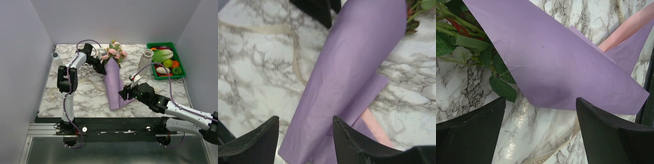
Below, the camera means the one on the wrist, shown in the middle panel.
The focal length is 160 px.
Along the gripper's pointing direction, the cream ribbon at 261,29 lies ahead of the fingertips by 39.3 centimeters.
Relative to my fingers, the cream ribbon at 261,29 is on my left.
